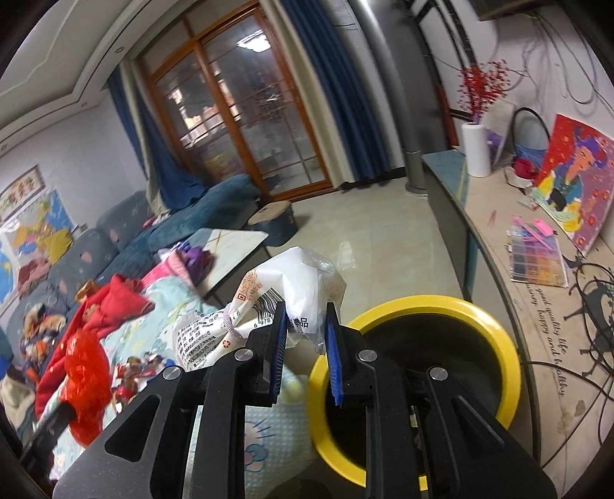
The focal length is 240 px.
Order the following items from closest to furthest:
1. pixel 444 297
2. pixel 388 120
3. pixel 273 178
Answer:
pixel 444 297
pixel 388 120
pixel 273 178

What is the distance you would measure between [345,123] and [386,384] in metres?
1.931

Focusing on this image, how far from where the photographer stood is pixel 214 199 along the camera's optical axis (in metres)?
1.901

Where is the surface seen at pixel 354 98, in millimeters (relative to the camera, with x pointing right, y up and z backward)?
(380, 1196, -1527)

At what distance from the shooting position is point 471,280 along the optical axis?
59.9cm

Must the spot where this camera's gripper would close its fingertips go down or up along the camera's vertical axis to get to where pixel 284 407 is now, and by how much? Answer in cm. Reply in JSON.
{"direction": "down", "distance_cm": 12.9}

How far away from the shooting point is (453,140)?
1314 mm

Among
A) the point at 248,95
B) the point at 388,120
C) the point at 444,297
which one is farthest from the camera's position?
the point at 248,95

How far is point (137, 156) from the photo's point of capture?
2.120 m

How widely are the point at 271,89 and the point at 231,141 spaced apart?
2.398ft

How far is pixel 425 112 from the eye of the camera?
123.5 centimetres

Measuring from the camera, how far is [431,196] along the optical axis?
103.1cm

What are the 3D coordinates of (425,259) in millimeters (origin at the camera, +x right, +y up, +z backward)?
(598, -37, -1071)

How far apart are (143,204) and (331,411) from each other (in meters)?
3.295

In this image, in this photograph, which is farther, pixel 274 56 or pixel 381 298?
pixel 274 56

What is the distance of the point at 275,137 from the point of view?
2.223m

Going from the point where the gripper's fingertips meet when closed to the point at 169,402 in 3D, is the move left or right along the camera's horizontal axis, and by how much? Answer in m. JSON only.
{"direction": "left", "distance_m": 0.041}

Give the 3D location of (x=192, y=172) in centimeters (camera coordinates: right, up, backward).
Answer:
(-137.9, 97.3, -253.9)

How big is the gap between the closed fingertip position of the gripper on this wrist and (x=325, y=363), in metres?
0.205

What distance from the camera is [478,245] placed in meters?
0.489

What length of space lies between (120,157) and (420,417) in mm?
3925

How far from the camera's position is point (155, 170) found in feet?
7.099

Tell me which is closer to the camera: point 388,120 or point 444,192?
point 444,192

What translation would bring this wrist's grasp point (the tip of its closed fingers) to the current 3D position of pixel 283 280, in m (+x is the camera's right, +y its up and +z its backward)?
(-0.012, 0.022, 0.011)

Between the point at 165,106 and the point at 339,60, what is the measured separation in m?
2.151

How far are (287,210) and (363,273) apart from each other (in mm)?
796

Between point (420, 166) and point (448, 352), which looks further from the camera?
point (420, 166)
